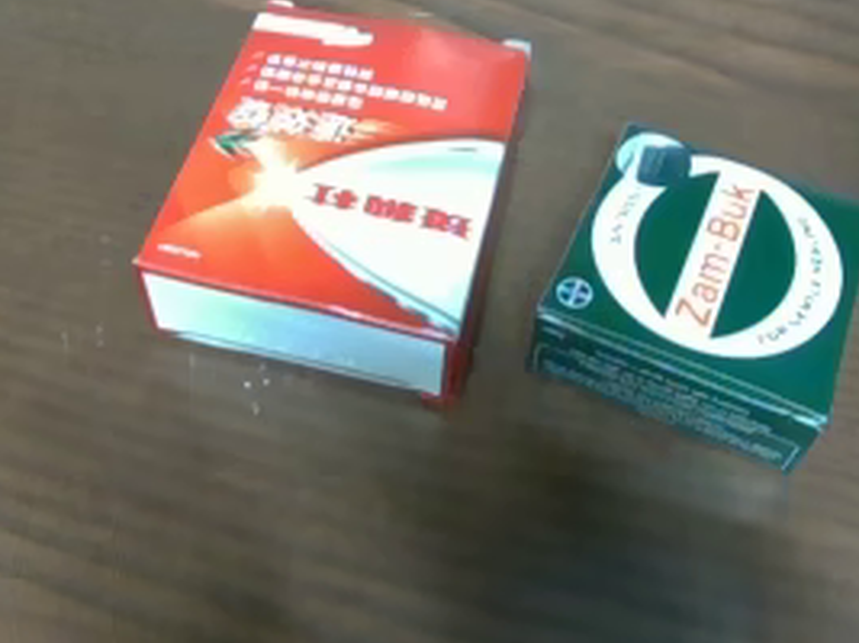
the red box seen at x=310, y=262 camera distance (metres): 0.222
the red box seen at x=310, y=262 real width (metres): 0.069
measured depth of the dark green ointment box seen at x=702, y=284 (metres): 0.227
